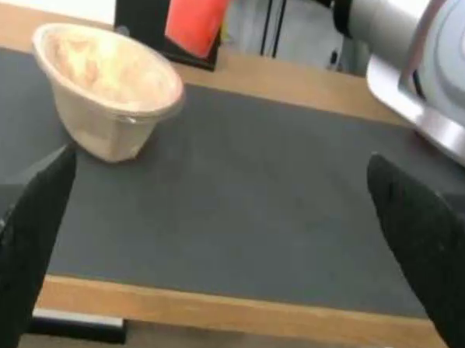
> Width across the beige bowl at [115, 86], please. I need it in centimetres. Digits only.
17.1
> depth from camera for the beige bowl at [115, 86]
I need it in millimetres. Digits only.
473
